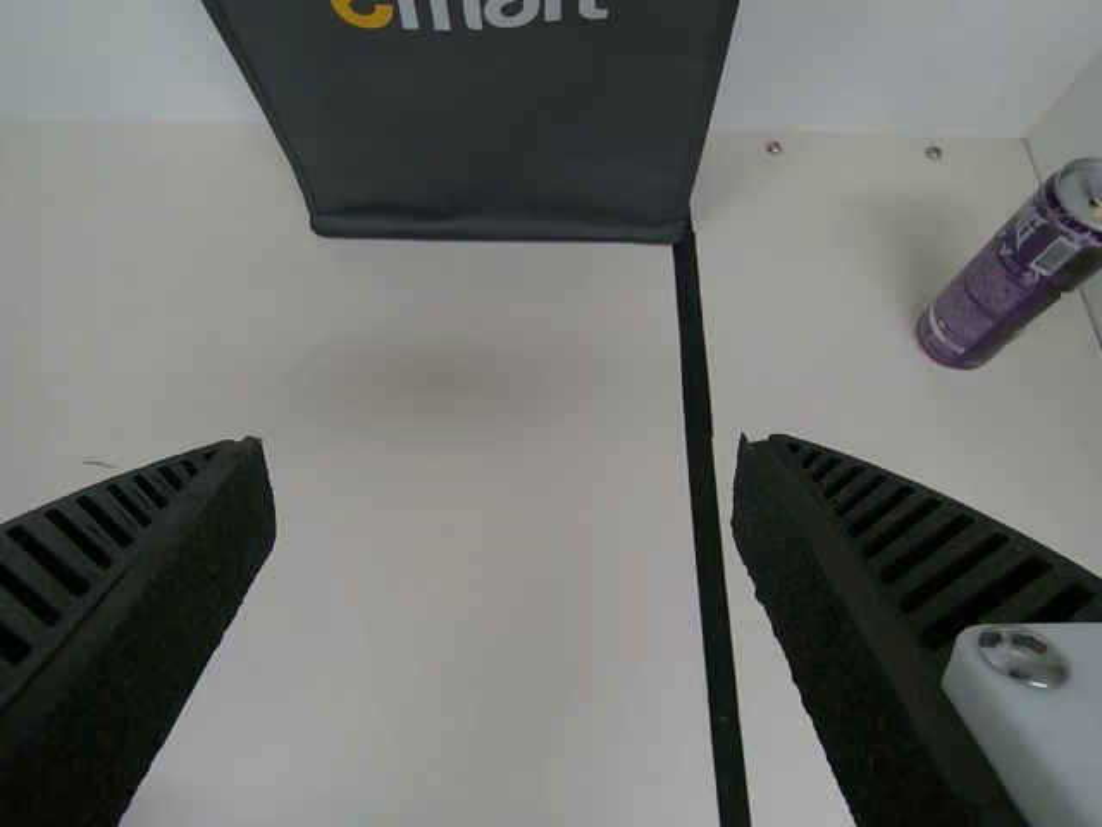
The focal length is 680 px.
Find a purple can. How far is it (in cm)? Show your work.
Pixel: (999, 285)
Edge pixels: (992, 236), (1057, 297)
Size in pixels = sqrt((1057 - 992)^2 + (297 - 236)^2) = 89 px
Actual size ≈ 5.3 cm
Depth = focal length * actual size / size in pixels = 680 * 5.3 / 89 = 40.5 cm
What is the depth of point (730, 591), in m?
0.426
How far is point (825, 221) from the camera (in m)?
0.556
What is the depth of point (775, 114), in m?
0.586
